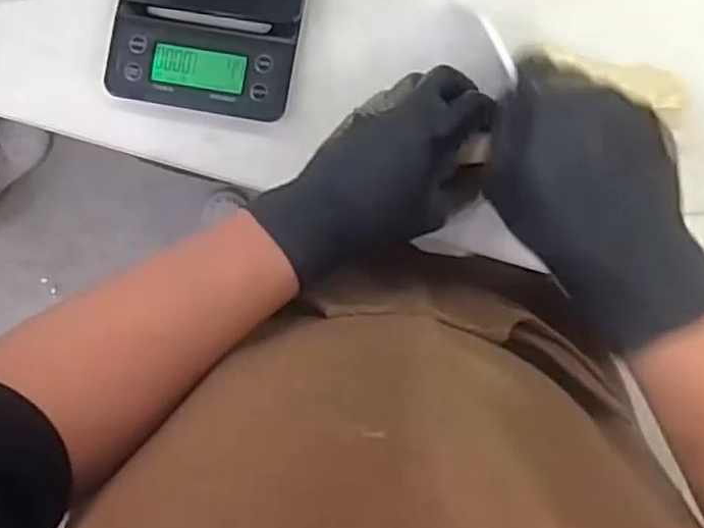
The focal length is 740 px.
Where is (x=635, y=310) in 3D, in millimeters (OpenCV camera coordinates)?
(126, 17, 360)

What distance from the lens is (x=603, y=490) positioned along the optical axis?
0.317 meters

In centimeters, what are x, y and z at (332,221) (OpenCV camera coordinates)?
(-1.3, -2.8, 44.5)

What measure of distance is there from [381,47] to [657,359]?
26.8 centimetres

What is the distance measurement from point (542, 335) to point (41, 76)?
377mm

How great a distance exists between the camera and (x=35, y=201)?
1455 mm

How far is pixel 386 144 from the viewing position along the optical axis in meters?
0.443

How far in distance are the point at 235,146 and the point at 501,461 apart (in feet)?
0.927

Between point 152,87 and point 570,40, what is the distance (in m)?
0.288

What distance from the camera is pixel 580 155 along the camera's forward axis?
36.8 centimetres

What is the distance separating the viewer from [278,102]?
1.631ft

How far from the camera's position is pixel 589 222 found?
368 millimetres

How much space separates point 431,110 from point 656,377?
0.184 metres

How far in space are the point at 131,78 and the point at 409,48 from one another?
0.637 feet

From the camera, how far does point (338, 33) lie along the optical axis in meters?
0.501

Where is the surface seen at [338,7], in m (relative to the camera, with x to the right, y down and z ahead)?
(-0.010, -0.180, 0.500)

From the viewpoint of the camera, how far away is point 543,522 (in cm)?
26.5

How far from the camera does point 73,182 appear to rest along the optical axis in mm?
1435
